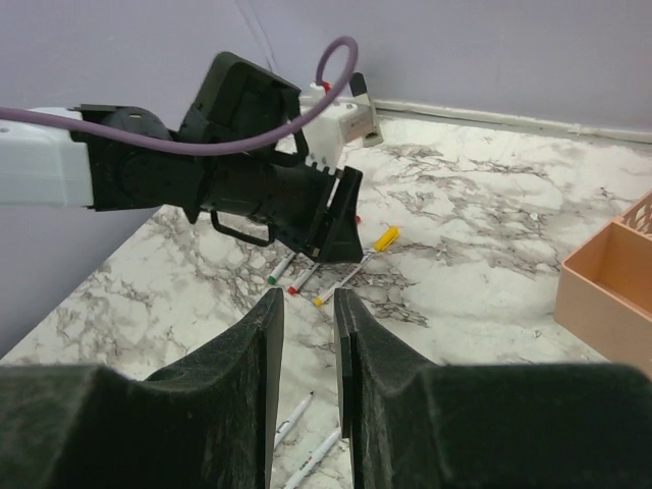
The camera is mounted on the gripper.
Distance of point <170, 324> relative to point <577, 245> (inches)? approximately 19.9 inches
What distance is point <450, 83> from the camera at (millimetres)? approximately 622 millimetres
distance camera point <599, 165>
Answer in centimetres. approximately 48.2 centimetres
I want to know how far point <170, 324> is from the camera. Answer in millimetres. approximately 543 millimetres
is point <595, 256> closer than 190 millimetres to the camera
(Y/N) N
